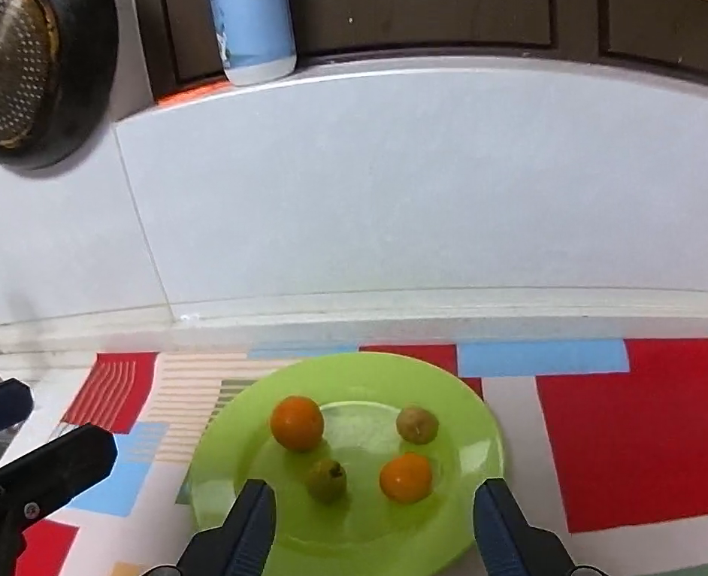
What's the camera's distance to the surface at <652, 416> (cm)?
30.4cm
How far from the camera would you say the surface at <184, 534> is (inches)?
10.7in
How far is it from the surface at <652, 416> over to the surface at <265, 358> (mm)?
340mm
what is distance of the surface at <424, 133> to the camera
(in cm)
32.8cm
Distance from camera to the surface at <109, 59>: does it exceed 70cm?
no
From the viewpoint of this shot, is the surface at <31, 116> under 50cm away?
yes
